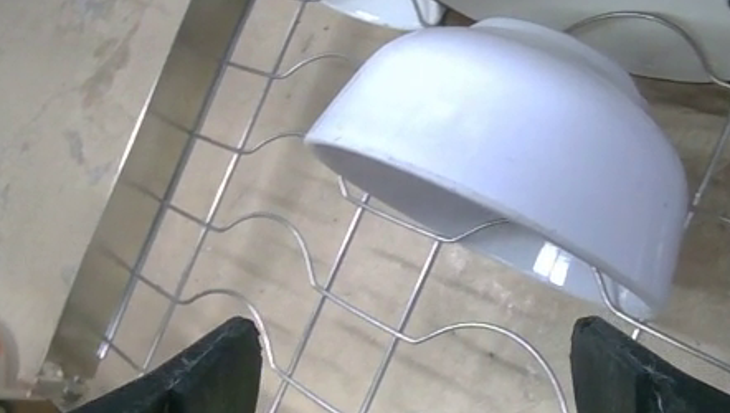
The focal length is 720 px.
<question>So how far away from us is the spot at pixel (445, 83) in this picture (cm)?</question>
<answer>About 16.9 cm</answer>
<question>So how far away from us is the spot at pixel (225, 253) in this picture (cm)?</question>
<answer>About 40.4 cm</answer>
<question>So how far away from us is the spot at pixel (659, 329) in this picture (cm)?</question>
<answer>About 25.0 cm</answer>
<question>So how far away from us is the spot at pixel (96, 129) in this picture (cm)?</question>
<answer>About 51.6 cm</answer>
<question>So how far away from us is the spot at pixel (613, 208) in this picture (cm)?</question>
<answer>About 16.0 cm</answer>
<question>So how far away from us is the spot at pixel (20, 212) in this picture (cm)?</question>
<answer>About 55.3 cm</answer>
